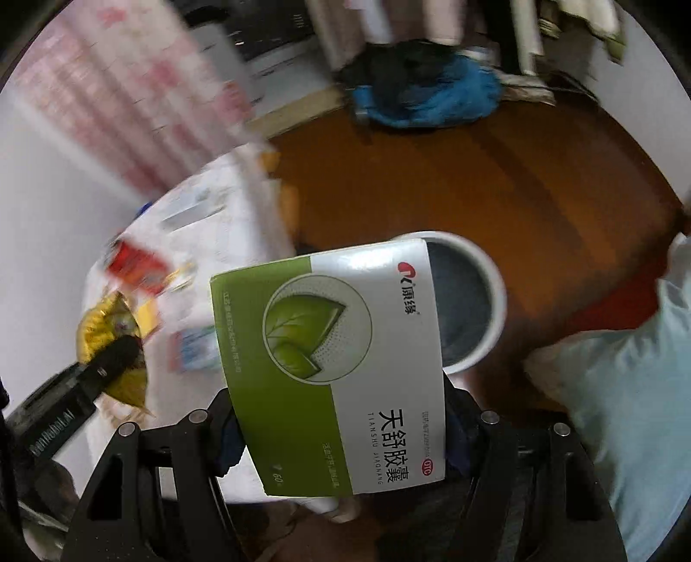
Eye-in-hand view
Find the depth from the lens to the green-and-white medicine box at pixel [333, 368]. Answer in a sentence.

It's roughly 7.9 cm from the lens.

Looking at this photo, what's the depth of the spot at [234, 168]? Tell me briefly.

Approximately 39.9 cm.

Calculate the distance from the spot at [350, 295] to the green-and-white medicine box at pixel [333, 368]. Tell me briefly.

Best guess: 2.3 cm.

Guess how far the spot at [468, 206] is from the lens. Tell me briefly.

Depth: 73.7 cm.

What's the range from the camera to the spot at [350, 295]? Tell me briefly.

7.8 cm, roughly.

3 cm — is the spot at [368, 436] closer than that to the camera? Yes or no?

No

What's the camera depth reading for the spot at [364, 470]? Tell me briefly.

Somewhere near 7.9 cm.

